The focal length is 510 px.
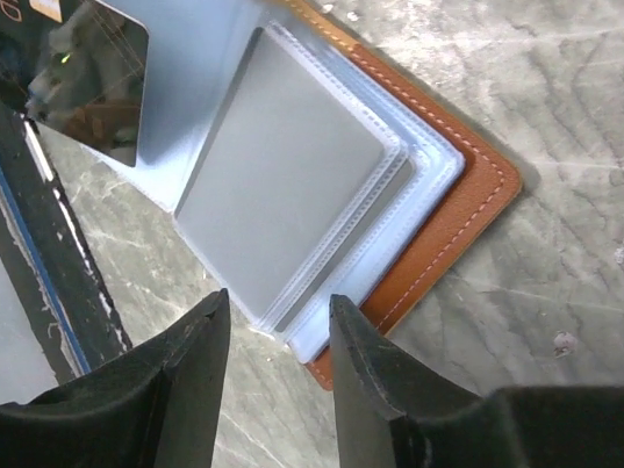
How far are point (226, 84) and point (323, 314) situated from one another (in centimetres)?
8.2

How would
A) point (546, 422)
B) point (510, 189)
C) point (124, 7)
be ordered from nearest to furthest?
point (546, 422), point (510, 189), point (124, 7)

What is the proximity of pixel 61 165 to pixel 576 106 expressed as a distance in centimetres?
24.7

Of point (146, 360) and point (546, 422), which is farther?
point (146, 360)

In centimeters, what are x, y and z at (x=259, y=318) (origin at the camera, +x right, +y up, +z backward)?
(-1.9, -3.1, -18.5)

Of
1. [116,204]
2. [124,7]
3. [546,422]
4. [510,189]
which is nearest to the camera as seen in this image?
[546,422]

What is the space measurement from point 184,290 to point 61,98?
10.6cm

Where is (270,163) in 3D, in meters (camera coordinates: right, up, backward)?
(-0.013, 0.022, -0.159)

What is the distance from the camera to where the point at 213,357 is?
0.120 meters

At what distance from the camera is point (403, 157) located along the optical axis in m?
0.132

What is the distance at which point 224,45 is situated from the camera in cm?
15.7

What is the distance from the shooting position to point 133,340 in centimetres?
27.8

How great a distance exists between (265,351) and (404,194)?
10.4 cm

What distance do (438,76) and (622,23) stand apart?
0.133 feet

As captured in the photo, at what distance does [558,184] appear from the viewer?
4.81 inches

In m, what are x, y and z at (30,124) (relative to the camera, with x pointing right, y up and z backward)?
(-0.157, 0.061, -0.276)

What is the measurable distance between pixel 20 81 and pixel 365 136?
108mm

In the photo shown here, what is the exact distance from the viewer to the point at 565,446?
1.22 inches

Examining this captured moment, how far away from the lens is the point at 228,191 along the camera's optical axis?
0.175 m

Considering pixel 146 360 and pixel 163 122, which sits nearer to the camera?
pixel 146 360

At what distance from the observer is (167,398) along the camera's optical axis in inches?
3.13

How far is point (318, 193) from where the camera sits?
0.151 meters
